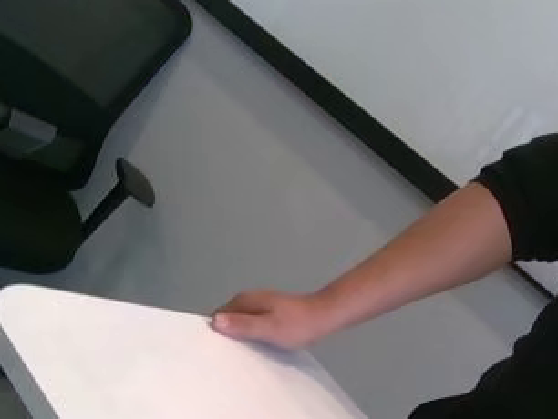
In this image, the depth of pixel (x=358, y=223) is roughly 157.8cm.
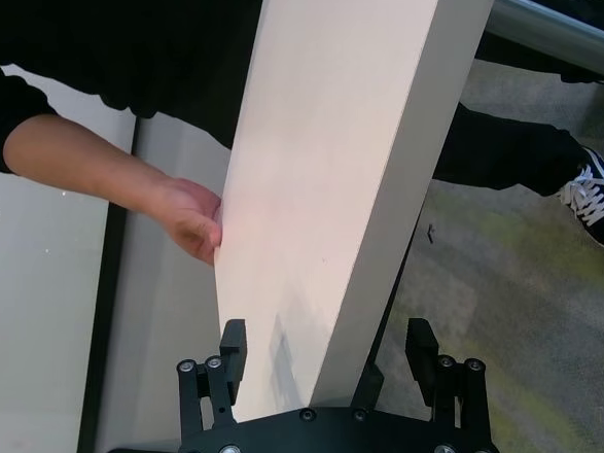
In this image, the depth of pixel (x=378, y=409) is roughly 155.1cm.
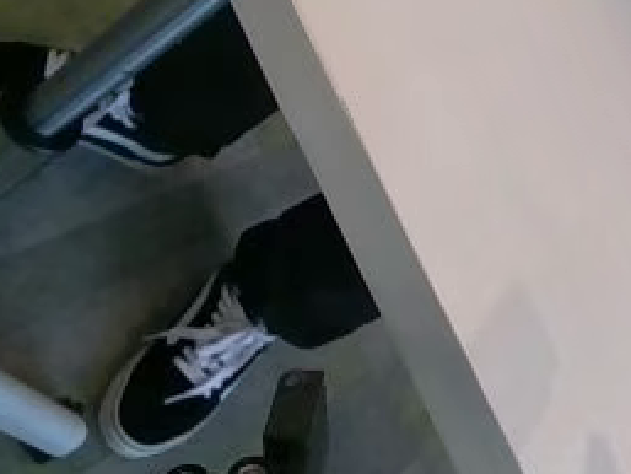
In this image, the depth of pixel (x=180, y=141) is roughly 108.0cm.
